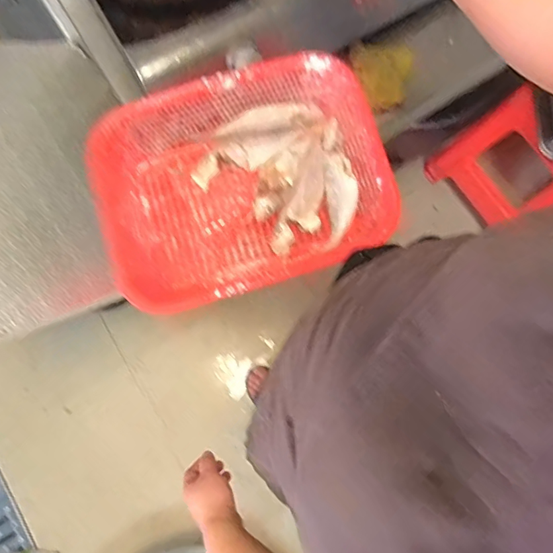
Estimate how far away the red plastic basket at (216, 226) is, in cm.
70.2
